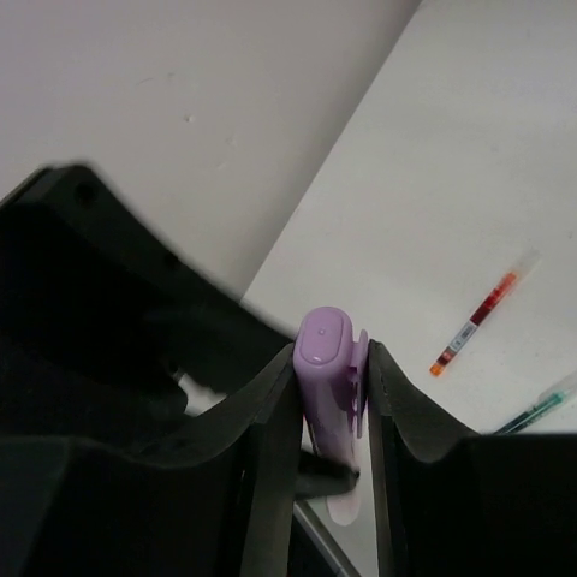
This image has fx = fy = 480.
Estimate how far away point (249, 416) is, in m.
0.09
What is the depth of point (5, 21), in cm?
44.8
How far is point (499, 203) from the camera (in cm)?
44.5
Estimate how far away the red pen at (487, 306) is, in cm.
41.2
